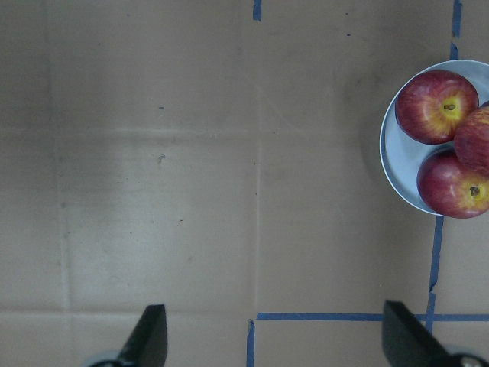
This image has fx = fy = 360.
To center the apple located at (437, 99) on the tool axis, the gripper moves 0.183 m to the right and 0.121 m up.
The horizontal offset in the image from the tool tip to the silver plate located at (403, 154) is 0.180 m to the right.
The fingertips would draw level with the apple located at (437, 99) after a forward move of 0.217 m.
